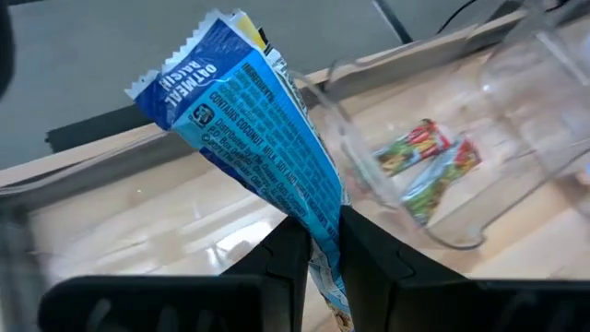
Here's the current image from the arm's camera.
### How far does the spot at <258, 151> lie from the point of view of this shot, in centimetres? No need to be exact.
7 cm.

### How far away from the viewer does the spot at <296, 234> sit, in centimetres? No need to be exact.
8 cm.

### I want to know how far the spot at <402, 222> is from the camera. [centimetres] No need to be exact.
30 cm.

